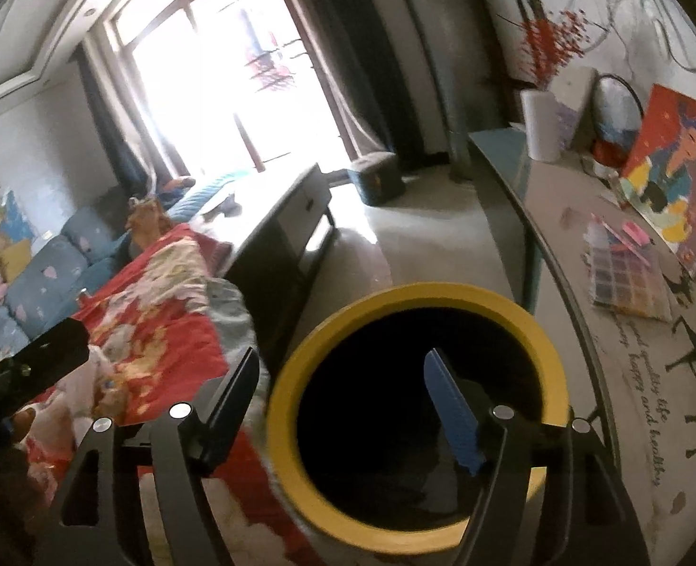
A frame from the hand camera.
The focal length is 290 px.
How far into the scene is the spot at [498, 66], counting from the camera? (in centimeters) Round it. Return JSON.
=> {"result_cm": 109}
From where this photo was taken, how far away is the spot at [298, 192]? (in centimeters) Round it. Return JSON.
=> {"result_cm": 121}
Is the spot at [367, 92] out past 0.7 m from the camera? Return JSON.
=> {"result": true}
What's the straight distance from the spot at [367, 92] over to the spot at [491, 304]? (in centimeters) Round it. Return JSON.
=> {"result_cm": 167}
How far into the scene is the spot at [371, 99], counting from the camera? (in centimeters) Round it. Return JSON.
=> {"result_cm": 150}
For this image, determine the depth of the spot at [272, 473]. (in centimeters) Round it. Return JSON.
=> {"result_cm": 19}
